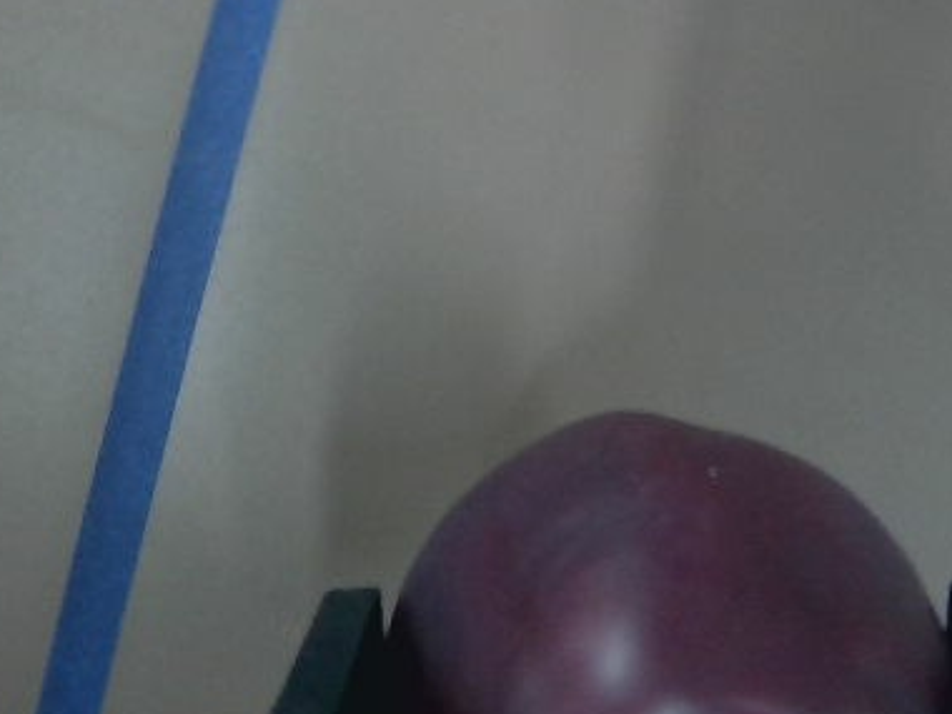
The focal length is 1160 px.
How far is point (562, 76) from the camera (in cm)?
20.3
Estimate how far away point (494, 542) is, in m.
0.14
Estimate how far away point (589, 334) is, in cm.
20.7
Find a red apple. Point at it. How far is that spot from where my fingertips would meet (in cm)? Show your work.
Where the fingertips would meet: pixel (660, 631), depth ≈ 16.0 cm
Red apple: pixel (655, 622), depth ≈ 12.2 cm
Ahead = object depth − fingertip depth = 12.2 − 16.0 = -3.8 cm
Right of the fingertips ≈ -0.4 cm
Down from the fingertips ≈ -1.5 cm
Distance = √(ahead² + right² + down²) = √((-3.8)² + (-0.4)² + (-1.5)²) = 4.1 cm
